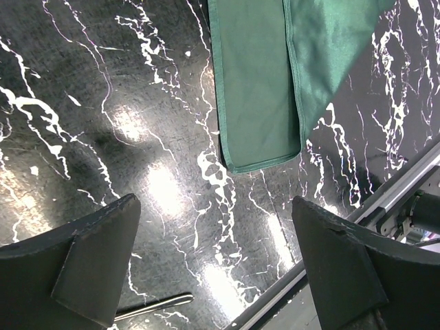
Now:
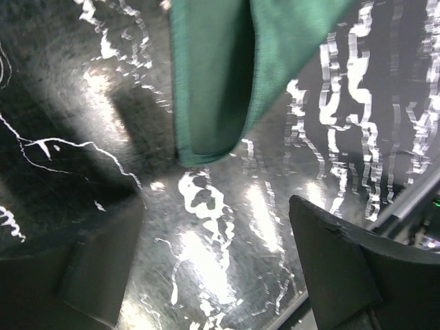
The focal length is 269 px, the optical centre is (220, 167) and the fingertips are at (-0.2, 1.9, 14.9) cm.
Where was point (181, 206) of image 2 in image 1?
[199, 174]
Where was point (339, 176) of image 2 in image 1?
[319, 165]
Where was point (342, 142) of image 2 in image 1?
[315, 139]
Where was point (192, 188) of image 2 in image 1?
[205, 162]
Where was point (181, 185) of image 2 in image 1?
[199, 159]
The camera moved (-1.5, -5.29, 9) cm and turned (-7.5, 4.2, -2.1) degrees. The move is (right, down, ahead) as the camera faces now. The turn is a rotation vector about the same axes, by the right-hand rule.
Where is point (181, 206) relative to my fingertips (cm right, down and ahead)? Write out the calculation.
Same point in image 1: (199, 174)
Lens distortion: small
Corrected for the turn = (199, 174) rotated by (7.5, -4.2, 2.1) degrees = (179, 137)
Parallax in y = 137 − 206 = -69 px
Pixels from centre = 137 − 167 = -30 px
Depth = (focal length × move down − pixels from centre × move ahead) ÷ parallax = (269 × (-5.29) − (-30) × 9) ÷ (-69) = (-1423.01 − (-270)) ÷ (-69) = -1153.01 ÷ (-69) = 16.7 cm
Right of the camera = (x − centre x) × depth ÷ focal length = (181 − 220) × 16.7 ÷ 269 = -2.4 cm
Down from the camera = (y − centre y) × depth ÷ focal length = (206 − 167) × 16.7 ÷ 269 = 2.4 cm
From the fingertips = (right, down, depth) − fingertips = (-2.4, 2.4, 16.7) − (-0.2, 1.9, 14.9) = (-2.2, 0.5, 1.8) cm
Between the fingers? maybe
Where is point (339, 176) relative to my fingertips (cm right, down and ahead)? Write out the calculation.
Same point in image 1: (319, 165)
Lens distortion: small
Corrected for the turn = (319, 165) rotated by (7.5, -4.2, 2.1) degrees = (299, 133)
Parallax in y = 133 − 176 = -43 px
Pixels from centre = 133 − 167 = -34 px
Depth = (focal length × move down − pixels from centre × move ahead) ÷ parallax = (269 × (-5.29) − (-34) × 9) ÷ (-43) = (-1423.01 − (-306)) ÷ (-43) = -1117.01 ÷ (-43) = 26.0 cm
Right of the camera = (x − centre x) × depth ÷ focal length = (339 − 220) × 26.0 ÷ 269 = 11.5 cm
Down from the camera = (y − centre y) × depth ÷ focal length = (176 − 167) × 26.0 ÷ 269 = 0.9 cm
From the fingertips = (right, down, depth) − fingertips = (11.5, 0.9, 26.0) − (-0.2, 1.9, 14.9) = (11.7, -1.0, 11.1) cm
Between the fingers? no
